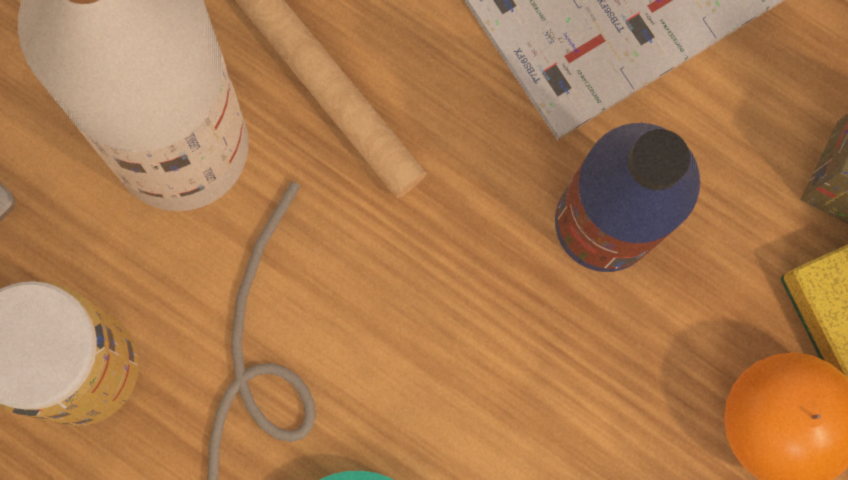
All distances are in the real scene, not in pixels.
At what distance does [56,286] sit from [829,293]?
460mm

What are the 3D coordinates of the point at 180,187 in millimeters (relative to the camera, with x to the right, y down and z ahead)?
(-144, -31, 807)

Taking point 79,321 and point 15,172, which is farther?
point 15,172

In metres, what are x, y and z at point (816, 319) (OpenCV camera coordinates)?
(0.241, 0.049, 0.842)

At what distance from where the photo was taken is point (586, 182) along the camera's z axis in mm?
755

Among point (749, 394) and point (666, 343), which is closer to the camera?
point (749, 394)

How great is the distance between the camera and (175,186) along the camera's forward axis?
2.630 feet

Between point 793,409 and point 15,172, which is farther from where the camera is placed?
point 15,172

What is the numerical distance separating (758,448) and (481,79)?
0.956ft

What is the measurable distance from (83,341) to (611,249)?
30.3cm

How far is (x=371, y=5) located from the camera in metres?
0.90

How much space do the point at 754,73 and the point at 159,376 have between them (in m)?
0.43

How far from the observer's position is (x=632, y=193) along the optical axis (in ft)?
2.40

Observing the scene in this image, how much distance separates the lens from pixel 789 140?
0.89m

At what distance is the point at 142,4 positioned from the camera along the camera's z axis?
0.61 m

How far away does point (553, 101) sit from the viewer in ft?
2.89

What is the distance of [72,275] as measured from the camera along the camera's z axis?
2.815 ft
